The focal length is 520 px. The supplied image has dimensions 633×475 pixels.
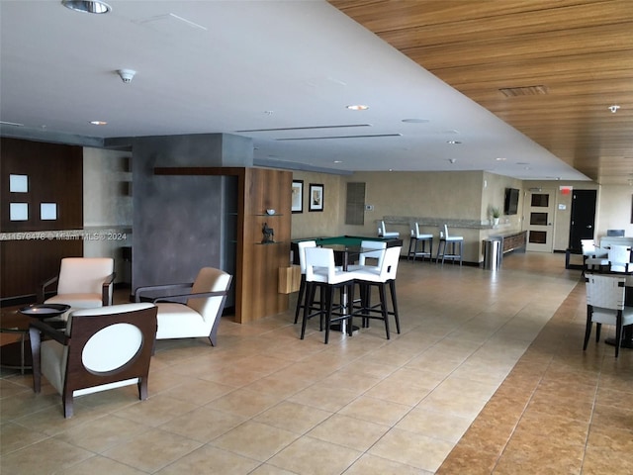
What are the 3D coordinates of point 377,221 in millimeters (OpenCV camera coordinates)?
(1724, -462, 14641)

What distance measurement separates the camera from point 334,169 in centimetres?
1380

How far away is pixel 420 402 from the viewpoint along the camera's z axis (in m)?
4.05

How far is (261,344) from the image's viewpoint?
5.49 m

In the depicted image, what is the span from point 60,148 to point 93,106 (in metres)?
3.29

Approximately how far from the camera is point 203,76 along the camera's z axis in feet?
11.8

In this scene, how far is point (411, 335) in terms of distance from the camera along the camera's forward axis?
605cm

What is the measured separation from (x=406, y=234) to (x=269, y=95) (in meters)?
10.4

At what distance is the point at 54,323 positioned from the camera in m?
4.52

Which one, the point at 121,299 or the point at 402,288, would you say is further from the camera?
the point at 402,288

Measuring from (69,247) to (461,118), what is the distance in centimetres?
613

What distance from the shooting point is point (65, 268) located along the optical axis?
5.86 m

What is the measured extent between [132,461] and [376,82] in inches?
114

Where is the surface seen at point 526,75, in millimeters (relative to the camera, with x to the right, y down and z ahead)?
(1109, -853, 2727)

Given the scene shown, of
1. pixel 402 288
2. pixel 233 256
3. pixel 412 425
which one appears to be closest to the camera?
pixel 412 425

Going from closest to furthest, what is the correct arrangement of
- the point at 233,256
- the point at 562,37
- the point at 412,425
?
the point at 562,37 < the point at 412,425 < the point at 233,256

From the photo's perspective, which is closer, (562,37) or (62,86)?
(562,37)

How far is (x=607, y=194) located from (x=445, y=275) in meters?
8.63

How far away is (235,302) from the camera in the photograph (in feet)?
21.4

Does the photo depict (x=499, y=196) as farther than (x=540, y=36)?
Yes

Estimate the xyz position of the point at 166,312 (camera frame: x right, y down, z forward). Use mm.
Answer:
(-1489, 742, 5133)

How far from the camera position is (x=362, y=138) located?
6.88m

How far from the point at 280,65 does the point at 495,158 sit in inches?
281
